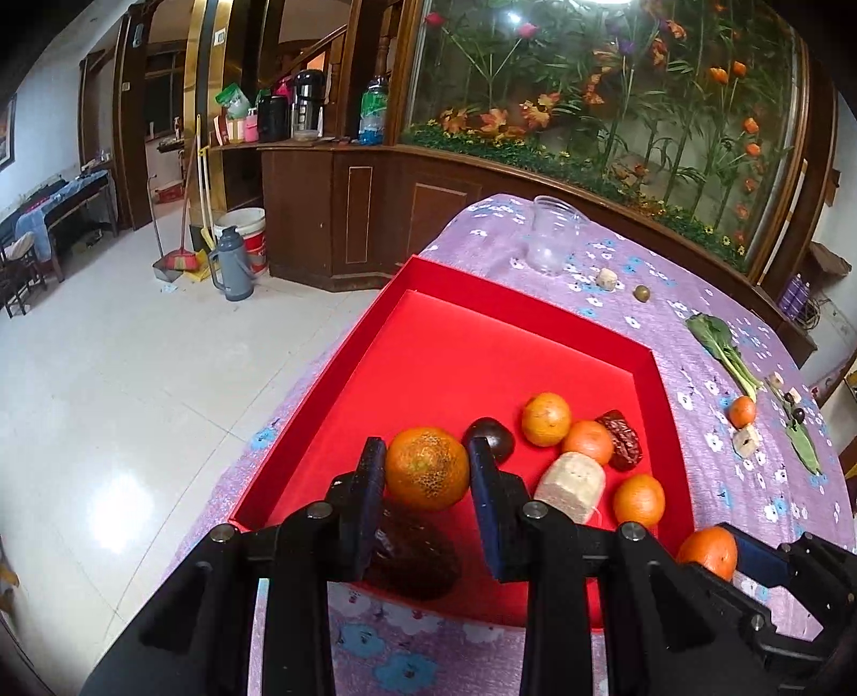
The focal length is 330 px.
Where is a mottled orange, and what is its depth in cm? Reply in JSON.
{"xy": [427, 469], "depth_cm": 10.5}
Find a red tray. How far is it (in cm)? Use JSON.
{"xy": [536, 332], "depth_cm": 27.6}
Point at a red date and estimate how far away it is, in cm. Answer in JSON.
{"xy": [622, 439], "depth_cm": 18.6}
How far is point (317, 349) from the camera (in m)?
1.310
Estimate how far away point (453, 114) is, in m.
1.096
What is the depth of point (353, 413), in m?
0.186
